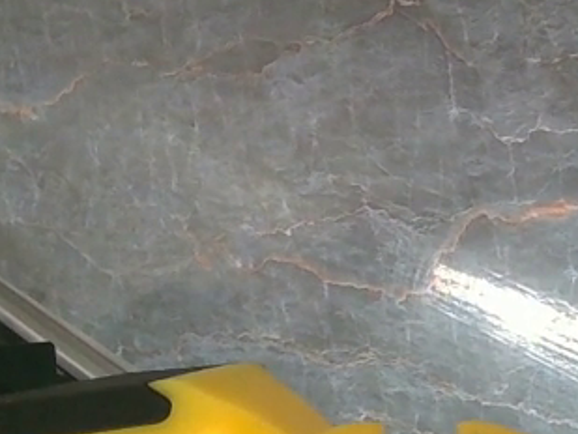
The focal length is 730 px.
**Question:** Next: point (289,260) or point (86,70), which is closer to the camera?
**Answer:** point (289,260)

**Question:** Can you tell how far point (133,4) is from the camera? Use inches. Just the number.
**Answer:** 15.9

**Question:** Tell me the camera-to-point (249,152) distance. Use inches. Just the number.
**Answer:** 14.4

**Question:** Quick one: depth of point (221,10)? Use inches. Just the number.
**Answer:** 14.2

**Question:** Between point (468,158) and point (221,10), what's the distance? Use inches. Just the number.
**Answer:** 5.9

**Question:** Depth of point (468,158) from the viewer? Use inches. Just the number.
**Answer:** 11.2

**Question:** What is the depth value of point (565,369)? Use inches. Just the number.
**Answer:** 10.8

